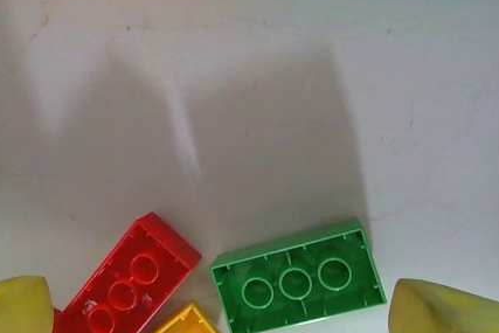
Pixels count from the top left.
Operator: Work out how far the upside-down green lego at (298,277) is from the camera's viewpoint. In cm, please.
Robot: 19cm.
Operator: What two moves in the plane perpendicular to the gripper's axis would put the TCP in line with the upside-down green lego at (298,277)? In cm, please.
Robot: Right by 3cm; down by 6cm.
